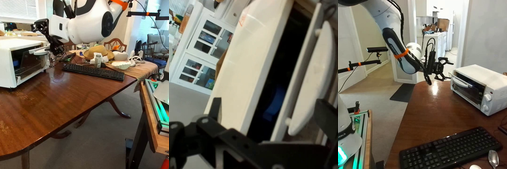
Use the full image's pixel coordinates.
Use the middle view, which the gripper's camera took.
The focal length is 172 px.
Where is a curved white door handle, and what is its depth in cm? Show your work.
Location: (314, 77)
Endpoints: (300, 131), (333, 33)
Apparent size = √((333 - 300)² + (131 - 33)²) = 103 px
True size ≈ 12.1 cm
Depth = focal length · true size / apparent size = 172 · 12.1 / 103 = 20.2 cm
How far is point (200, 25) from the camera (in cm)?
186.9
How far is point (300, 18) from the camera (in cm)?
33.2
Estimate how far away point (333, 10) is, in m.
0.300
